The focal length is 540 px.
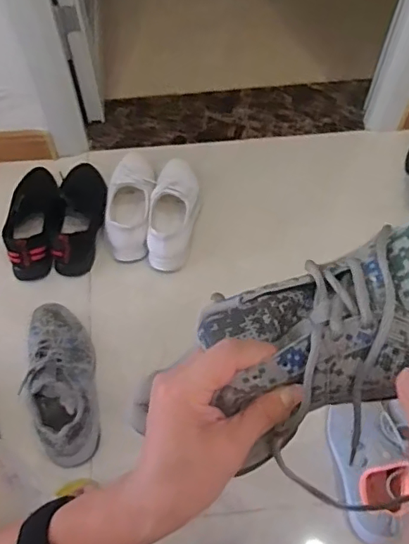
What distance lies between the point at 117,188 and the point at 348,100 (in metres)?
0.60

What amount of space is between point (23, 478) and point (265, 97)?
1088 millimetres

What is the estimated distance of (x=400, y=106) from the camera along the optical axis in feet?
3.91

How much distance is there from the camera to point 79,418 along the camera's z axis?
0.83 m

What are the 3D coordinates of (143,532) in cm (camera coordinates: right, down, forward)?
(-3.5, 14.9, 30.0)

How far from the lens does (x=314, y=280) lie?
0.33 metres

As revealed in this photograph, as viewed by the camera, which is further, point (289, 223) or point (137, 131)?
point (137, 131)

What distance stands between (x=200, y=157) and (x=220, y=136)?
13.6 centimetres

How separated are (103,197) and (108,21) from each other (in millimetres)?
614

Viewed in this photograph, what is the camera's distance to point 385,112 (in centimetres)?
120.5

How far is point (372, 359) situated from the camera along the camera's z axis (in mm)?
298

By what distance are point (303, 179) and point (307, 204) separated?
0.174 feet

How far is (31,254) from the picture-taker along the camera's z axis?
100.4 centimetres

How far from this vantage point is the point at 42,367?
837 millimetres

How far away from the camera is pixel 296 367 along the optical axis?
1.007 ft

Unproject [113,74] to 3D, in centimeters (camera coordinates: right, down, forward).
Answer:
(-22.6, -48.9, 138.6)

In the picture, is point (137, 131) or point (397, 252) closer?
point (397, 252)

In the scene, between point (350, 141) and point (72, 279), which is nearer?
point (72, 279)

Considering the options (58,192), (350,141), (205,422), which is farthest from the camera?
(350,141)

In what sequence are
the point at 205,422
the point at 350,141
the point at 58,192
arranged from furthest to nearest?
the point at 350,141 → the point at 58,192 → the point at 205,422

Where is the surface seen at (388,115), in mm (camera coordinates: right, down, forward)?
(402, -339, 1209)

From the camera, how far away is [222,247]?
1.09m

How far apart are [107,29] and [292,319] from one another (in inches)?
52.12
